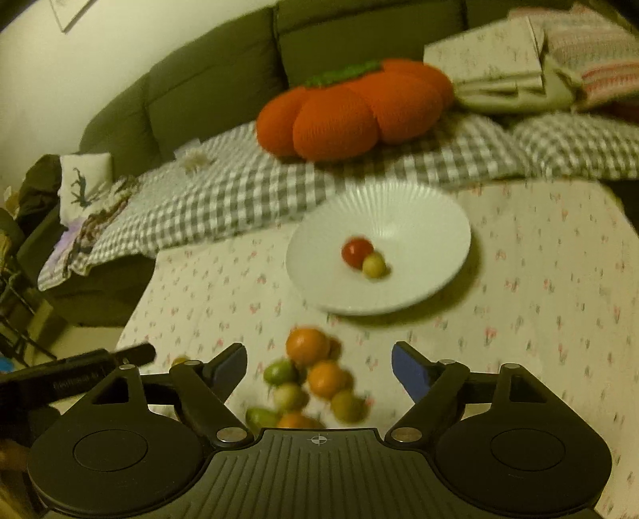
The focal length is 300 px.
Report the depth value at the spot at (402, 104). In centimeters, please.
35 cm
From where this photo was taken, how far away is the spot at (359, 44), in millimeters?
663 mm
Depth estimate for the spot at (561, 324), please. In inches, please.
8 in
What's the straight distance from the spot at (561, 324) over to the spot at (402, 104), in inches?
13 in
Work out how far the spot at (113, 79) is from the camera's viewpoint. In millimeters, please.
931 mm
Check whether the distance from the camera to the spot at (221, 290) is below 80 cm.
yes
